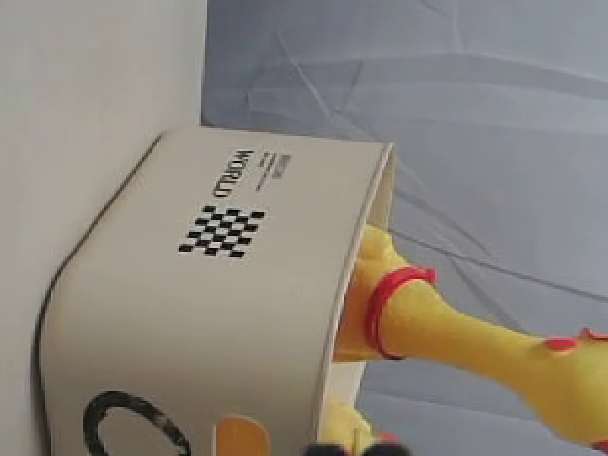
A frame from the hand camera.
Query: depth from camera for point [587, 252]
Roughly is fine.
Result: 0.81 meters
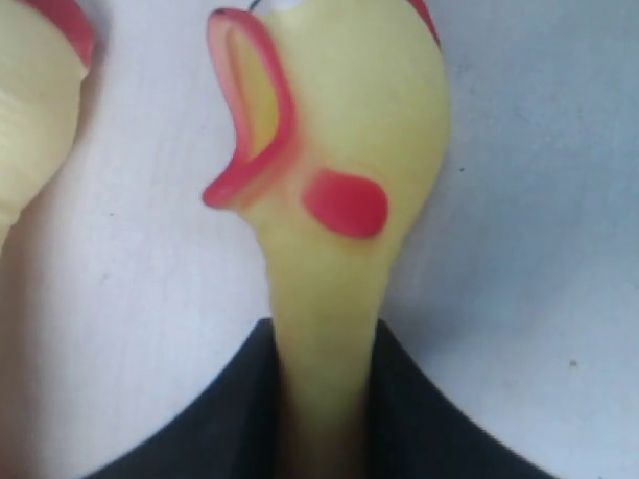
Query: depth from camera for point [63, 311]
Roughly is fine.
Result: 0.15 meters
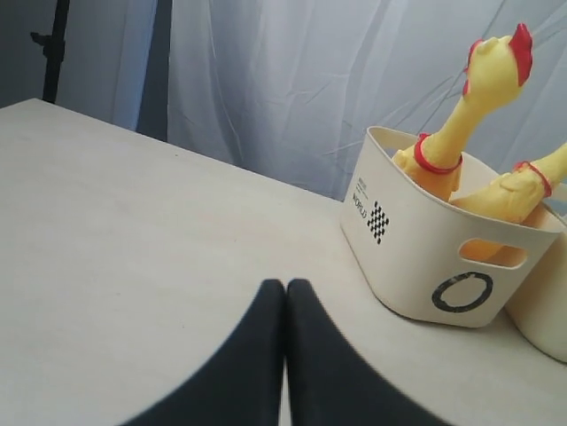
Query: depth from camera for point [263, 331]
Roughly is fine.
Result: 0.09 meters
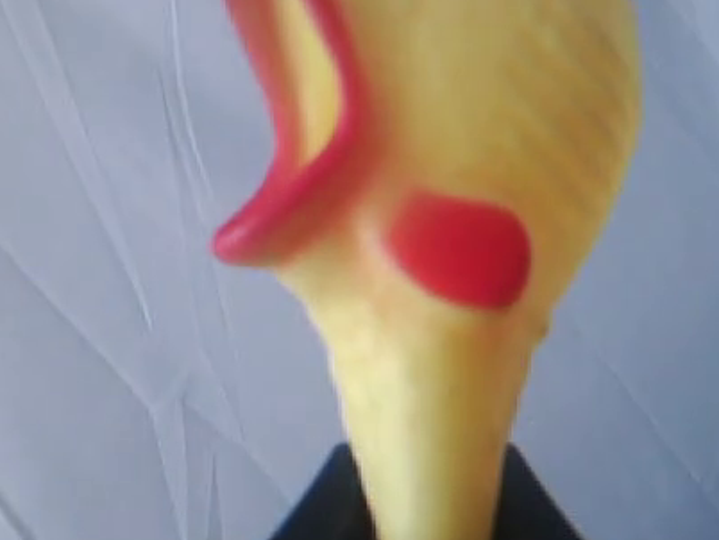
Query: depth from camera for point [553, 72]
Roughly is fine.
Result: 0.09 meters
